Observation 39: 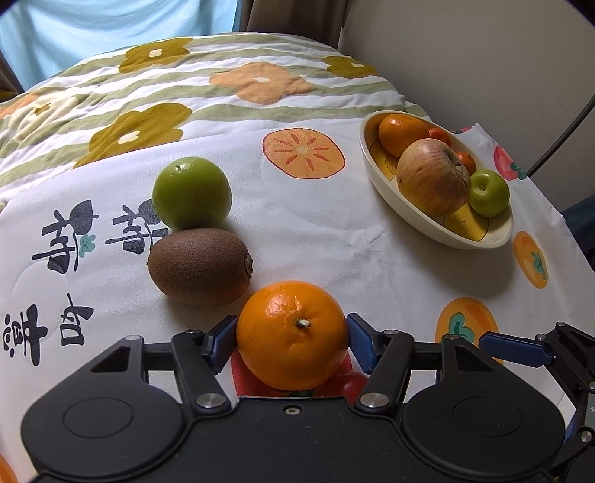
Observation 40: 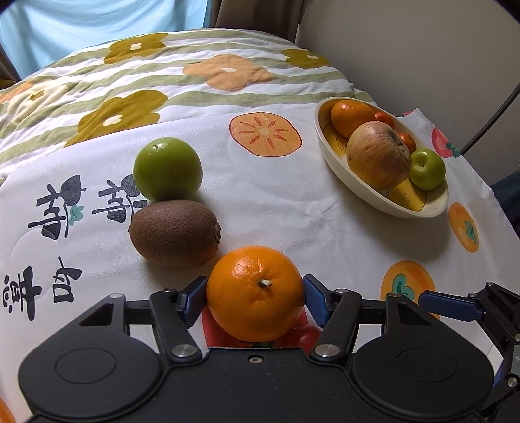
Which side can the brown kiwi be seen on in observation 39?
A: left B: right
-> A: left
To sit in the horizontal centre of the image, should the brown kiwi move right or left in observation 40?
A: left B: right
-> B: right
